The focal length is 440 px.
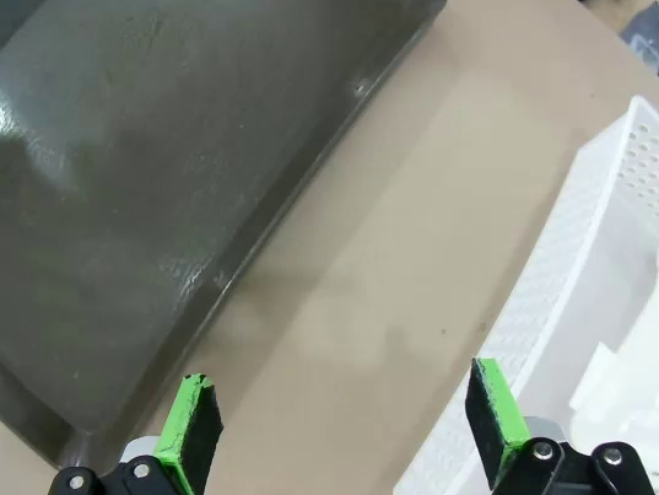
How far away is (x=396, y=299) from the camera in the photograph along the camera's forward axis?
10.20 inches

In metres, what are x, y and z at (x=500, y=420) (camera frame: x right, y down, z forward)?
(0.042, 0.043, 0.100)

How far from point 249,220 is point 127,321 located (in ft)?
0.303

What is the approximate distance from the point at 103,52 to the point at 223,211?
0.474 feet

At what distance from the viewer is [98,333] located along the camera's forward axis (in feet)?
0.765

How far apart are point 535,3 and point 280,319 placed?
32.4 cm

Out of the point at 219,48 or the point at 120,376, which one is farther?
the point at 219,48

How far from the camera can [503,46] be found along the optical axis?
0.296 metres

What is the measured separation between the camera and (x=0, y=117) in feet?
0.784

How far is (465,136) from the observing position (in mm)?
280

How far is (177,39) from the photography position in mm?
262

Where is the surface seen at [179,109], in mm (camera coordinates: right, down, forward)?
(-92, -85, 256)

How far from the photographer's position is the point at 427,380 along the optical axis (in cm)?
25.6

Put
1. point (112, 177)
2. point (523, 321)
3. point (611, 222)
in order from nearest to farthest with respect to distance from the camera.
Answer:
point (523, 321), point (112, 177), point (611, 222)

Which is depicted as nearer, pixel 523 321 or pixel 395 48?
pixel 523 321

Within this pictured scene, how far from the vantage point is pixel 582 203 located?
0.229 m

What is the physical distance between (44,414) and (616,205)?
41.9cm

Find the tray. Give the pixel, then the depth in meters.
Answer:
(125,155), 0.248 meters
